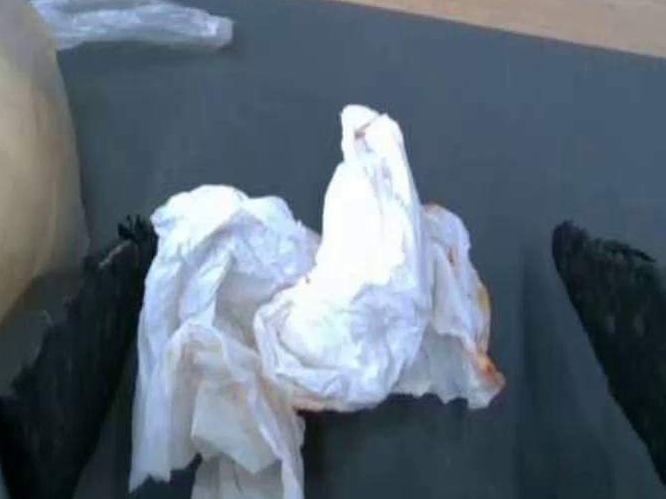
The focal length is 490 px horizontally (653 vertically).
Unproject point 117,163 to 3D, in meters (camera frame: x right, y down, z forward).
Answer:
(-0.058, -0.017, 0.128)

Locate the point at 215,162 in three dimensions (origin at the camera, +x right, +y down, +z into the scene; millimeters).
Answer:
(-31, -17, 129)

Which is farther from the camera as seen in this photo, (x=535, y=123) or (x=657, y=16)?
(x=657, y=16)

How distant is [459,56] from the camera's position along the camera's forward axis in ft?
0.52

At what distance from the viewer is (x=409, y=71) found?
15.1 centimetres

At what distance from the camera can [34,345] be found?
0.256ft

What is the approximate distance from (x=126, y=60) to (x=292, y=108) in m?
0.05

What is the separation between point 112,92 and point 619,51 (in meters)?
0.17

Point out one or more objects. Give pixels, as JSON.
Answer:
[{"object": "tissue", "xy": [318, 319]}]

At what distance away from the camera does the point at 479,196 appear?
5.14 inches

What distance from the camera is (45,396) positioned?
0.08 meters

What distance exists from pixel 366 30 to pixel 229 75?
48mm

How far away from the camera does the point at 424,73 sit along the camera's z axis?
15.1 cm

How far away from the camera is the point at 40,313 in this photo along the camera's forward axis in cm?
8.4

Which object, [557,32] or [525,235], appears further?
[557,32]

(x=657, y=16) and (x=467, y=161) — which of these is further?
(x=657, y=16)

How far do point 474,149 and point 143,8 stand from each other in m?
0.11

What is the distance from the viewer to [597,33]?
0.17 metres
